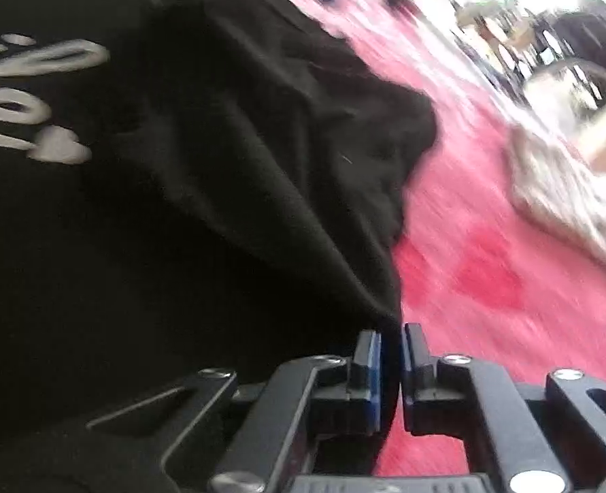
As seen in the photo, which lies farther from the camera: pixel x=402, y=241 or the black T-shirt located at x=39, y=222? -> Pixel x=402, y=241 is the more distant one.
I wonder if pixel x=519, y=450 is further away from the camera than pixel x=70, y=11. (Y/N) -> N
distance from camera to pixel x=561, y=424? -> I'd say 72 mm.
